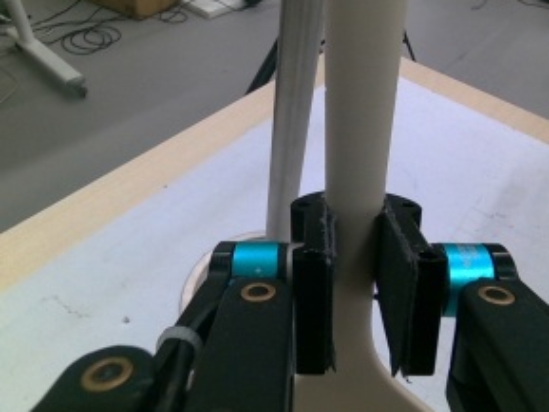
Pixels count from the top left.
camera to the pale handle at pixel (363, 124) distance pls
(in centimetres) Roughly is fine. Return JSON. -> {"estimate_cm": 9}
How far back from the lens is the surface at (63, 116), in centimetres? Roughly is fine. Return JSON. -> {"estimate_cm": 154}
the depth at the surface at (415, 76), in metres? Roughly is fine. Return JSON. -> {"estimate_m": 0.65}
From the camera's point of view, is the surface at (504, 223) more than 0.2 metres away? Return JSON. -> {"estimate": true}
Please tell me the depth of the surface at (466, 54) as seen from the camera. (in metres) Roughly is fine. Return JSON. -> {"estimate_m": 2.16}
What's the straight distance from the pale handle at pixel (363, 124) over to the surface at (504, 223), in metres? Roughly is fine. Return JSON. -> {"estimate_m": 0.42}
